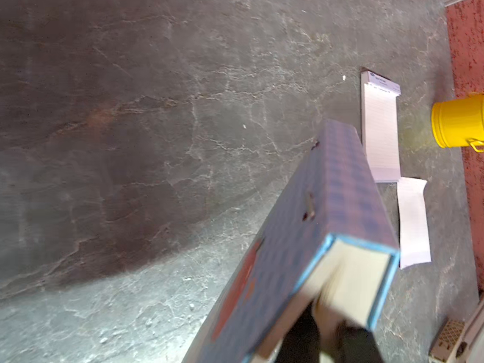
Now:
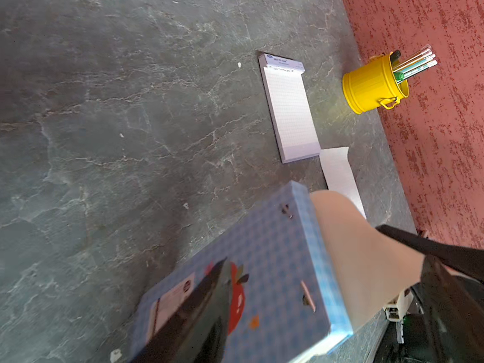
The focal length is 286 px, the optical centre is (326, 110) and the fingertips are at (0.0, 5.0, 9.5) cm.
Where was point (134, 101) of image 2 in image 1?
[258, 97]
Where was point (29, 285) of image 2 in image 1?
[163, 239]
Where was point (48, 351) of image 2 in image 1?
[165, 299]
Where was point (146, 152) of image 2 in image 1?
[259, 145]
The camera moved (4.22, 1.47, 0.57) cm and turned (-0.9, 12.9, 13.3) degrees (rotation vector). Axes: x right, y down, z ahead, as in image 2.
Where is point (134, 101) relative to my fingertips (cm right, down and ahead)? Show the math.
In image 1: (258, 97)
Lens distortion: small
With the camera's turn undone = (258, 97) rotated by (0.9, -12.9, -13.3) degrees = (183, 116)
Disparity in x = 183 - 134 = 49 px
Pixels from centre = 183 - 326 = -143 px
Depth = (focal length · move right - pixels from centre · move ahead) / disparity = (286 · 4.22 - (-143) · 0.57) / 49 = (1206.92 - (-81.51)) / 49 = 1288.43 / 49 = 26.3 cm
Right of the camera ≈ -17.8 cm
Down from the camera ≈ -0.7 cm
Offset = (right, down, depth) - fingertips = (-17.8, -0.7, 26.3) - (0.0, 5.0, 9.5) = (-17.8, -5.7, 16.8) cm
Is that point where the fingertips would close? no
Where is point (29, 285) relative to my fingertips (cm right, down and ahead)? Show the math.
In image 1: (163, 239)
Lens distortion: small
With the camera's turn undone = (163, 239) rotated by (0.9, -12.9, -13.3) degrees = (108, 301)
Disparity in x = 108 - 29 = 79 px
Pixels from centre = 108 - 326 = -218 px
Depth = (focal length · move right - pixels from centre · move ahead) / disparity = (286 · 4.22 - (-218) · 0.57) / 79 = (1206.92 - (-124.26)) / 79 = 1331.18 / 79 = 16.9 cm
Right of the camera ≈ -17.6 cm
Down from the camera ≈ 9.8 cm
Offset = (right, down, depth) - fingertips = (-17.6, 9.8, 16.9) - (0.0, 5.0, 9.5) = (-17.6, 4.8, 7.4) cm
Is that point where the fingertips would close? no
